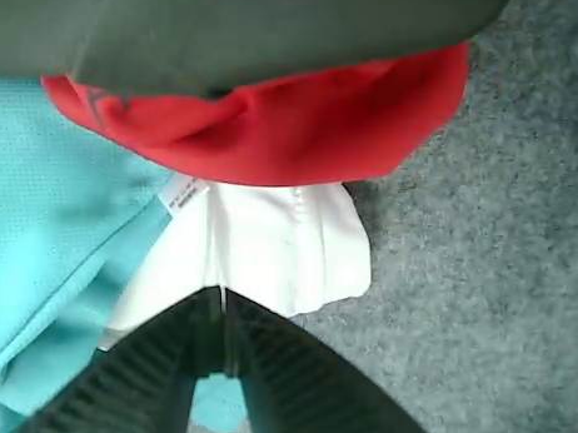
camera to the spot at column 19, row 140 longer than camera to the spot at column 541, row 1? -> No
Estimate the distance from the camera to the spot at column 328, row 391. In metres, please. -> 0.097 m
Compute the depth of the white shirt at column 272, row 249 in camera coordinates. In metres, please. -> 0.190 m
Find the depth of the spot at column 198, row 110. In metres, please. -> 0.142 m
